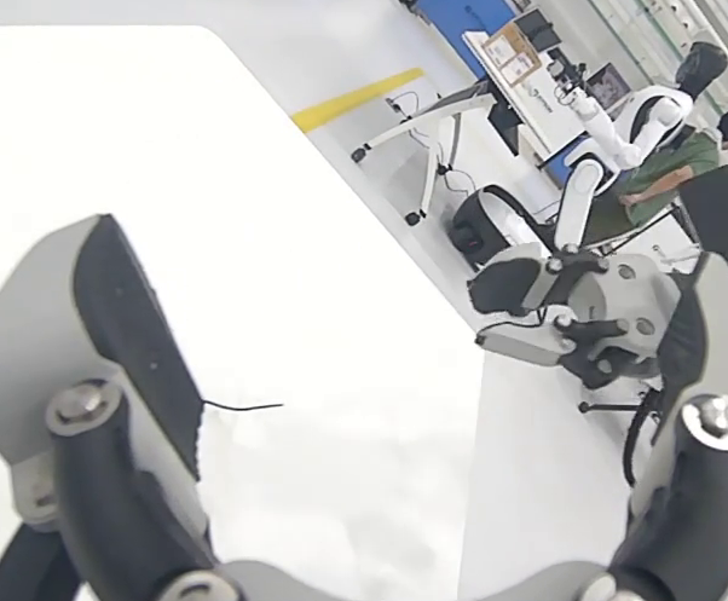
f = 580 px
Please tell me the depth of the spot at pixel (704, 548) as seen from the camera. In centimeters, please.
6.9 cm
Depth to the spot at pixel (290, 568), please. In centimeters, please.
39.5 cm
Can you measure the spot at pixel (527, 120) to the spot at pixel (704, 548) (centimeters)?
230.0 cm
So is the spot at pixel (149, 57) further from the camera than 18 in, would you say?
yes
